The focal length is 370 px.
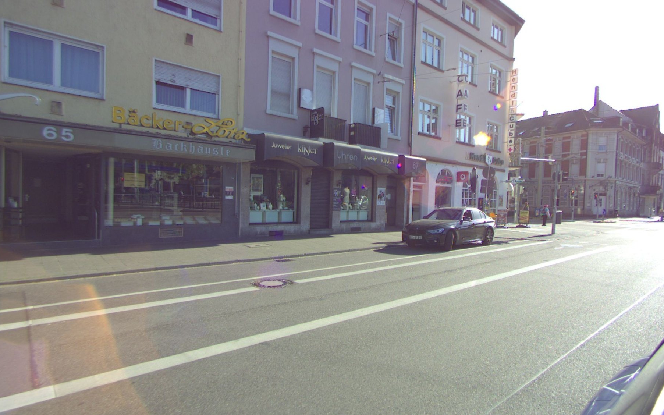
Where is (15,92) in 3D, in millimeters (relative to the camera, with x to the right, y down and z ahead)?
(-7011, -2457, 7881)

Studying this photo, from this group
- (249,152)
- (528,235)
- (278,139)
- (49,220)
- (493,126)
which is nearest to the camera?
(249,152)

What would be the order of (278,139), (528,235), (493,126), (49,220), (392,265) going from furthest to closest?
(493,126) → (528,235) → (49,220) → (278,139) → (392,265)

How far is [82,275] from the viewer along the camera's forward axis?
7.19 metres

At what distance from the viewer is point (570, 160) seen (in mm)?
50814

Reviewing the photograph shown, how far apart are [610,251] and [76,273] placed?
49.7 ft

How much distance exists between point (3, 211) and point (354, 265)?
30.3 feet

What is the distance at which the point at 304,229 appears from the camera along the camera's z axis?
49.9ft

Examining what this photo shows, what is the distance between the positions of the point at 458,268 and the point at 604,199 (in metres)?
51.0

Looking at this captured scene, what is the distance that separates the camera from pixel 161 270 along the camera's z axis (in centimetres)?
786

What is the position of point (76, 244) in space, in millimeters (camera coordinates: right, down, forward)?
(-7106, 993, 9973)

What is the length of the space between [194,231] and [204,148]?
2.95 m

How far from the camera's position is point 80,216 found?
11.7 meters

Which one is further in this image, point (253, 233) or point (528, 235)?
point (528, 235)

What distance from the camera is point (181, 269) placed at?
8113 mm

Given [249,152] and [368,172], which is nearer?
[249,152]

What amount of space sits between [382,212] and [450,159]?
6254mm

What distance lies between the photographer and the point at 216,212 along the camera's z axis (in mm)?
13362

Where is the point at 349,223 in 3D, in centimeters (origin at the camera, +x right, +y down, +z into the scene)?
(79, 73, 1693)

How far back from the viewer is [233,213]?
43.0 feet

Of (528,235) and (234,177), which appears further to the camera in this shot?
(528,235)

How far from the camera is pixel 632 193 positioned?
5310cm

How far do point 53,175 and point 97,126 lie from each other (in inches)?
316
